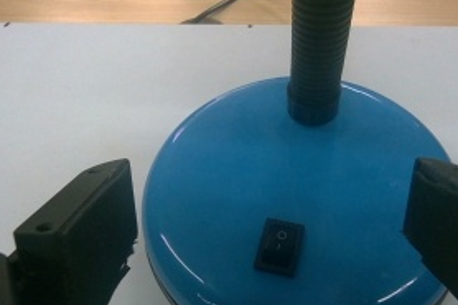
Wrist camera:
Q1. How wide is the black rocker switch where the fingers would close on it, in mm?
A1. About 15 millimetres.

